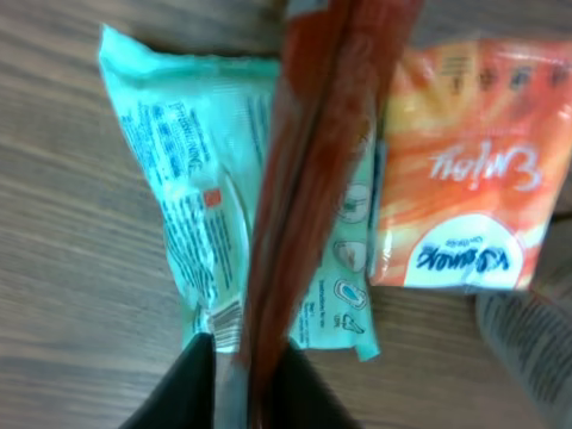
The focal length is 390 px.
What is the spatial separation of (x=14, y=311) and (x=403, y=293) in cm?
17.0

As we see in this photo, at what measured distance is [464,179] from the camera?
117mm

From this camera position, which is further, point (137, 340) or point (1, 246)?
point (137, 340)

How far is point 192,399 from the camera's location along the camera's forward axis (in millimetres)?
62

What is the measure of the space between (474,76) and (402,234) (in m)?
0.05

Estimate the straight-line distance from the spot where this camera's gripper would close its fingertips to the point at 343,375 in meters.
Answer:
0.10

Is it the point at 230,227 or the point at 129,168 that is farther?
the point at 129,168

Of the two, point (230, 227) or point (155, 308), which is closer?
point (230, 227)

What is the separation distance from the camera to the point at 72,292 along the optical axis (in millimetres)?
159

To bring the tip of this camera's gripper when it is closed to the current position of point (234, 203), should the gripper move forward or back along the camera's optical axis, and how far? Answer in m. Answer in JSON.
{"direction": "forward", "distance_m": 0.019}

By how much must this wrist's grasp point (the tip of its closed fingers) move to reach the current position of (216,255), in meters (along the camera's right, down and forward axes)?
(-0.012, -0.021, 0.026)

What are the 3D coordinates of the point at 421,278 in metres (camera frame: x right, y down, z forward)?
(0.044, 0.021, 0.131)

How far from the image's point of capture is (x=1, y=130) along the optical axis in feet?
0.42

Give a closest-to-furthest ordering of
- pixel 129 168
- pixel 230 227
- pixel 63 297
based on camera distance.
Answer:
pixel 230 227 < pixel 129 168 < pixel 63 297

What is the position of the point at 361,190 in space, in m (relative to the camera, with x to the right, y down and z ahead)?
(0.022, -0.007, 0.116)

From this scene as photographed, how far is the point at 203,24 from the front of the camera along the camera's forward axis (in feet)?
0.39

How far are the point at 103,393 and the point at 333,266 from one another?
0.465 ft

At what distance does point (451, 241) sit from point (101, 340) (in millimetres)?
152

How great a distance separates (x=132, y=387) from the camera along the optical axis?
184mm

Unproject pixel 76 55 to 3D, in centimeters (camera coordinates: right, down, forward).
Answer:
(-6.9, -5.2, 12.0)

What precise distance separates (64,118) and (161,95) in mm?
53

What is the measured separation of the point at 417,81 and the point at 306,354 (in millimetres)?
123

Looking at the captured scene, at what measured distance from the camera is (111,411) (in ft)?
0.63

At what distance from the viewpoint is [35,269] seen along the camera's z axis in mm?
154

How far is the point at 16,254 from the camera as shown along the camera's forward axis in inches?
5.92

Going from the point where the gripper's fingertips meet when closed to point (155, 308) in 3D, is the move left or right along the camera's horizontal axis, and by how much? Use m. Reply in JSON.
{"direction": "left", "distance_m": 0.047}

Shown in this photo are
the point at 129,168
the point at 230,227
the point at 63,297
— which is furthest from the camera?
the point at 63,297
